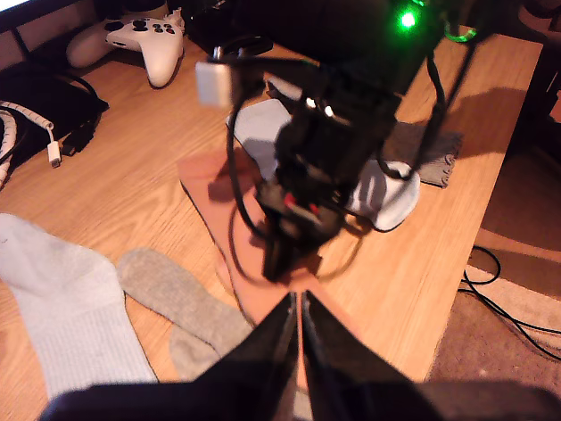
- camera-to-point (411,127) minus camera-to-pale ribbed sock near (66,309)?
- 15.0 centimetres.
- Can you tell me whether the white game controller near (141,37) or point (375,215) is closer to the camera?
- Point (375,215).
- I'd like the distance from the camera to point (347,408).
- 6.7 centimetres.
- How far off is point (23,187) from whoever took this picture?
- 41.0 centimetres.
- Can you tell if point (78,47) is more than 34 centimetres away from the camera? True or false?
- True.
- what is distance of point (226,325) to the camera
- 31.0 centimetres.
